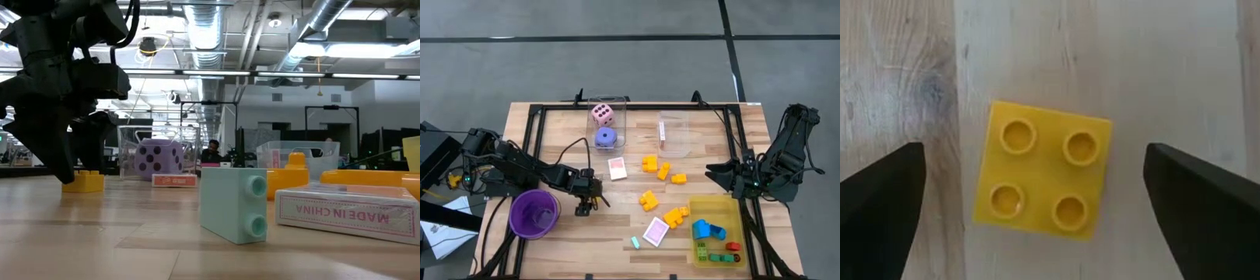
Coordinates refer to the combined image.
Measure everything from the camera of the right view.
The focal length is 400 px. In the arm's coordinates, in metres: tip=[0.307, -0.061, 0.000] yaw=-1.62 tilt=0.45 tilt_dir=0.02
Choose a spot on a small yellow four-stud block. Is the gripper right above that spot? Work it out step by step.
Small yellow four-stud block: pixel (1045, 171)
Spot straight below the gripper: (1040, 164)
Offset right in the image ~ 0.001 m
Offset up in the image ~ -0.001 m
Image right, in the arm's axes = (cos(yaw), sin(yaw)) = (cos(-1.62), sin(-1.62)) = (-0.049, -0.999)
Image up, in the arm's axes = (-sin(yaw), cos(yaw)) = (0.999, -0.049)
Move = offset right * image right + offset up * image up = 0.001 * (-0.049, -0.999) + (-0.001) * (0.999, -0.049) = (-0.001, -0.001) m
Target = tip + move = (0.307, -0.061) + (-0.001, -0.001) = (0.306, -0.062) m
Length of the move = sqrt((-0.001)**2 + (-0.001)**2) = 0.001 m
Lined up (within 0.02 m)? 0.001 < 0.02, so yes
